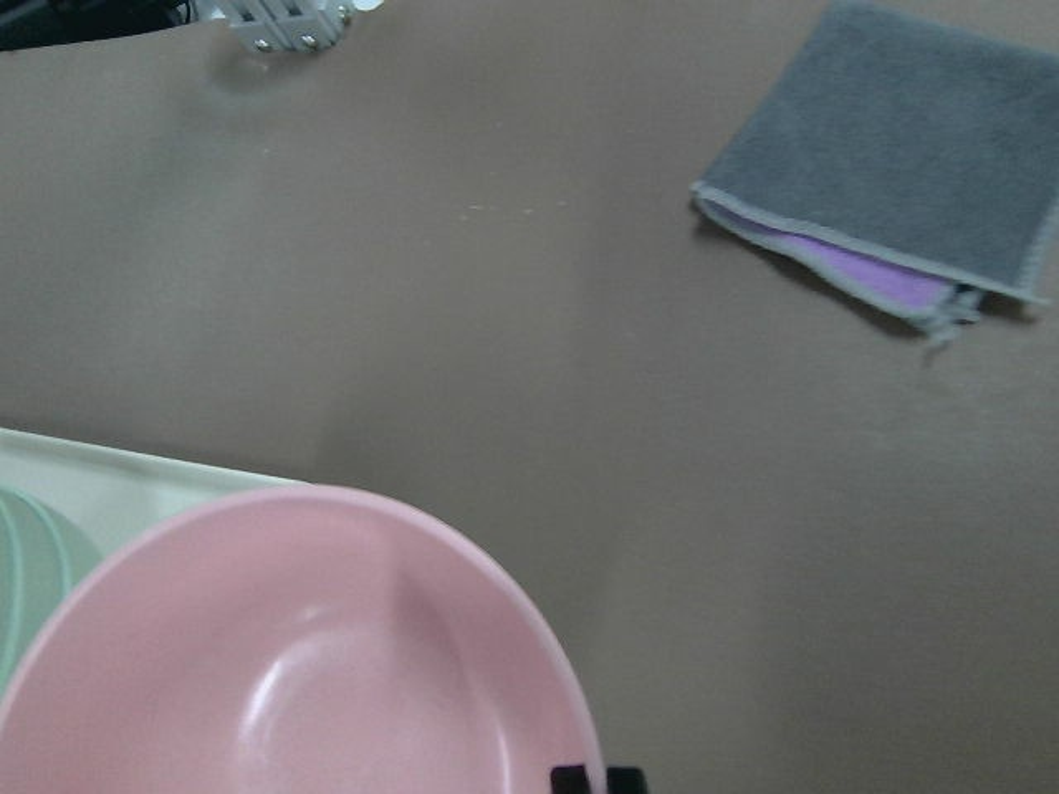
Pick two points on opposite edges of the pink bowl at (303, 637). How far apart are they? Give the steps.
Actual size ≈ 12.1 cm
Edges: (37, 640), (555, 640)
Size in pixels = 555 - 37 = 518 px
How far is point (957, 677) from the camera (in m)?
0.250
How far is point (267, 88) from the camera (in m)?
0.455
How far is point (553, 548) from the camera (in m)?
0.306
